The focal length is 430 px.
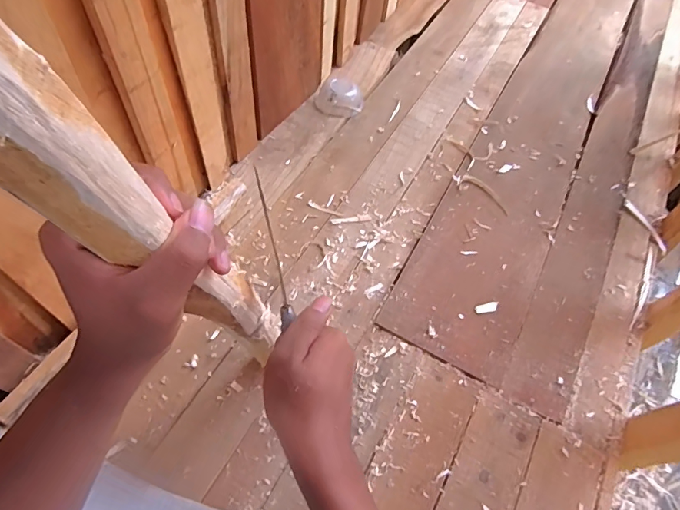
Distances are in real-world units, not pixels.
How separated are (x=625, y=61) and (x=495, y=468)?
1.006m

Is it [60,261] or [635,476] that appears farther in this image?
[635,476]

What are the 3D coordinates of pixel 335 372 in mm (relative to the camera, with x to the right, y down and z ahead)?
(-4, 89, 323)

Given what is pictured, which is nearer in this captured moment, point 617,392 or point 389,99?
point 617,392

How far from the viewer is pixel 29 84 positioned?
118 mm

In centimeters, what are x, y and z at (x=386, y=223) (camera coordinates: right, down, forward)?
(7.8, -5.3, 73.0)

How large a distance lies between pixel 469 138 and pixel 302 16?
388mm

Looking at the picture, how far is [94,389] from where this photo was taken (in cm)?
25.0

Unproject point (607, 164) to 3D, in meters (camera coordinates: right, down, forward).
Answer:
(0.509, -0.173, 0.847)

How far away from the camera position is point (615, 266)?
717mm

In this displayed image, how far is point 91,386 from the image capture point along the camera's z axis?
0.249 meters

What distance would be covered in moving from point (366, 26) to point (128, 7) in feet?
2.284

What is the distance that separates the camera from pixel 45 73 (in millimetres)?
125

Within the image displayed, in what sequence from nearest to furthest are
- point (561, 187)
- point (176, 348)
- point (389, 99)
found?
1. point (176, 348)
2. point (561, 187)
3. point (389, 99)

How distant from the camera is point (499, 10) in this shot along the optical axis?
1146 mm

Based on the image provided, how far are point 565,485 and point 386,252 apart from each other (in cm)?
38.5

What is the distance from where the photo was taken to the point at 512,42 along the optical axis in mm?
1067

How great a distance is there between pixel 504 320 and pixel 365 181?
12.99 inches

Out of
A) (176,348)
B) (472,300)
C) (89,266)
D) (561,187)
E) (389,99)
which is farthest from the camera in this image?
(389,99)

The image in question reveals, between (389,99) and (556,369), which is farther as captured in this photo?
(389,99)

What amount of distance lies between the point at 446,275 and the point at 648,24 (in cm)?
101.4

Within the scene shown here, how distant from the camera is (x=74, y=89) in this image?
43.0 centimetres

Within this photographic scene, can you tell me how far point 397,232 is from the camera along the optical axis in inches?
28.46
